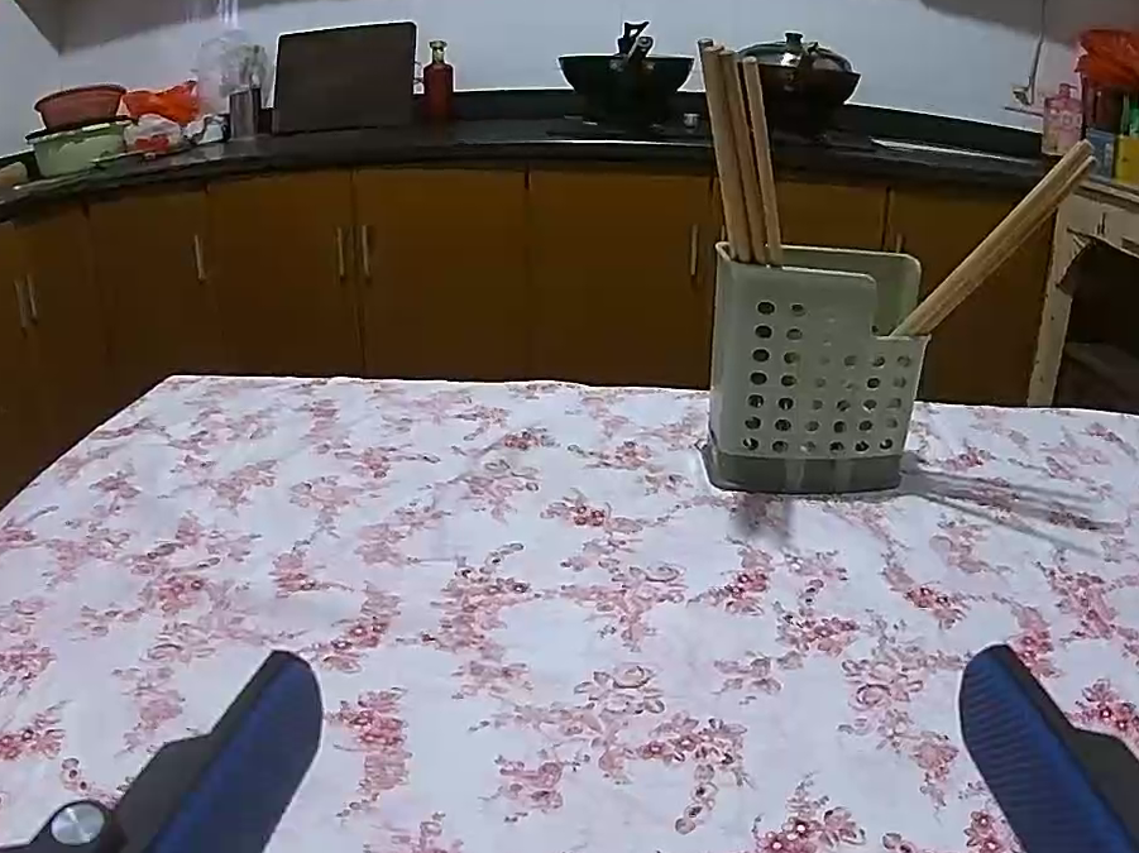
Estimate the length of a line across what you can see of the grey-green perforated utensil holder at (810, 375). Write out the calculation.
Actual size ≈ 13.0 cm
Edges: (712, 366), (919, 376)
Size in the image = √((919 - 712)² + (376 - 366)²) = 207 px
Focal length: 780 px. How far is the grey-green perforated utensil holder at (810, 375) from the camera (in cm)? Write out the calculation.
Distance = focal length · actual size / size in the image = 780 · 13.0 / 207 = 49.0 cm
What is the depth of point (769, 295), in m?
0.430
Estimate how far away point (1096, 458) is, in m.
0.553
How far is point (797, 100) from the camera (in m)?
1.636
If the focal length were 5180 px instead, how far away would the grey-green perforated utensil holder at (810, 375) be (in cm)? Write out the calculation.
Distance = focal length · actual size / size in the image = 5180 · 13.0 / 207 = 325.3 cm
